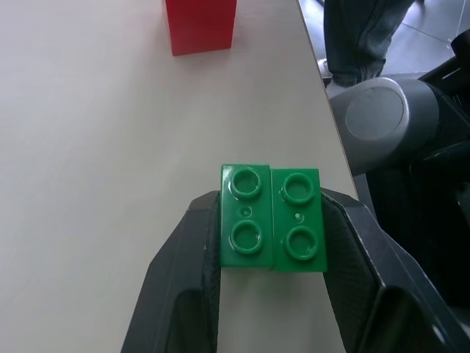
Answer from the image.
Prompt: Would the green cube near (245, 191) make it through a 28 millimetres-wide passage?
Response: Yes.

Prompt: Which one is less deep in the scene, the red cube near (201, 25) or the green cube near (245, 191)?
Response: the green cube

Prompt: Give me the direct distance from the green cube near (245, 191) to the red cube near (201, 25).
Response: It's about 3.6 inches.

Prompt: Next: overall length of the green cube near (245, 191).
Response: I make the green cube near (245, 191) about 1.2 inches.

